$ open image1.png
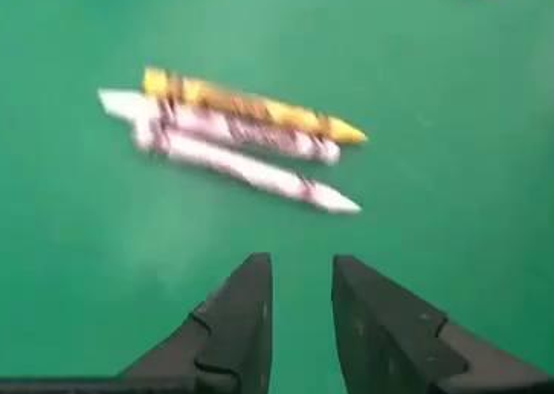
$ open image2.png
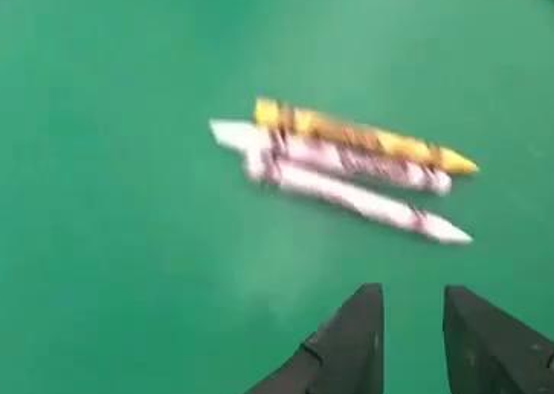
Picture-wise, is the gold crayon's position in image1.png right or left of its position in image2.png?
Left
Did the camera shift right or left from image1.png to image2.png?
Left
